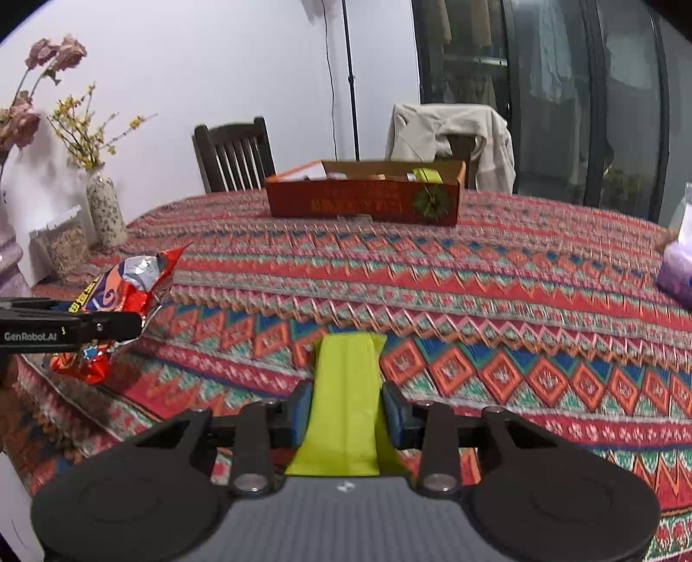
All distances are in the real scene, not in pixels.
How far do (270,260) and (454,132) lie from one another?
1091 millimetres

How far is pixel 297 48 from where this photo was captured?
1226 mm

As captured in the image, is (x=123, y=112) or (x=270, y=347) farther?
(x=123, y=112)

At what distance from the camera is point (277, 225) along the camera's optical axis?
50.9 centimetres

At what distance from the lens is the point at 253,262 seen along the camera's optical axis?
1.289 ft

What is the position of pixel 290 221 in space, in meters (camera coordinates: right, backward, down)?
(-0.097, -0.526, -0.155)

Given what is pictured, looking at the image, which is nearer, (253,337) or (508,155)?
(253,337)

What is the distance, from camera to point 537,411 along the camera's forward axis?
173mm

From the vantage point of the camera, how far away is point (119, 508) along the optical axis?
0.127ft

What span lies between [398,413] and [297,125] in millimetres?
1637

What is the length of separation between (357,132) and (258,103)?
2.474 feet

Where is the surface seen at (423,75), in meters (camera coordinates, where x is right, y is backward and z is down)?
(0.458, -1.519, -1.440)

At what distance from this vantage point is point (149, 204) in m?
0.764

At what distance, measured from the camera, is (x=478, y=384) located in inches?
7.90

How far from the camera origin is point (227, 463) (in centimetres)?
16.1

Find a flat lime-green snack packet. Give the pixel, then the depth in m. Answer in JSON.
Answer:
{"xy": [346, 389], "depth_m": 0.135}

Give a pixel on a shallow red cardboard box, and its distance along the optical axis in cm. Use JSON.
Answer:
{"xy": [363, 203], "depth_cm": 47.9}

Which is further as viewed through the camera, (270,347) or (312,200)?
(312,200)

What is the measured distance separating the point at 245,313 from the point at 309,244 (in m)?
0.166
